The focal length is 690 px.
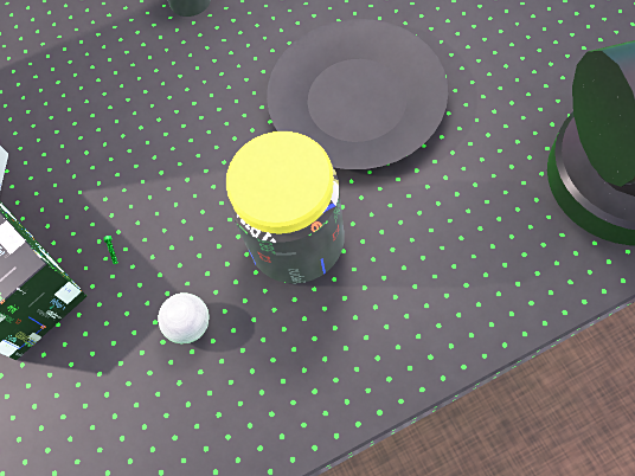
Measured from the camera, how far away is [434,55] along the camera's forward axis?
1.876 feet

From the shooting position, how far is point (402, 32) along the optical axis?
0.58 metres

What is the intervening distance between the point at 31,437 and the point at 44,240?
0.498 ft

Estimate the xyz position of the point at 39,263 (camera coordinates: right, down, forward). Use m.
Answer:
(-0.188, 0.017, 0.464)

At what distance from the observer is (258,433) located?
482 millimetres

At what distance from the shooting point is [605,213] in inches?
19.19

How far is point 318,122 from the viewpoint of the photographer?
571 millimetres

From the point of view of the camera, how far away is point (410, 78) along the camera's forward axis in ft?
1.89

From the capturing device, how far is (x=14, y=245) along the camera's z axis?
471 mm

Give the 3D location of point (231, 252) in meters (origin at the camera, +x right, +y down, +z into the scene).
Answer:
(-0.067, 0.011, 0.536)

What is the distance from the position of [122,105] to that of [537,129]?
354mm

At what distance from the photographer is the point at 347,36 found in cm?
59.2

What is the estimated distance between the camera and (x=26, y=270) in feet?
1.52

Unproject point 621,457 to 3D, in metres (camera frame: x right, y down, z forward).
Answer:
(0.459, 0.331, 1.062)
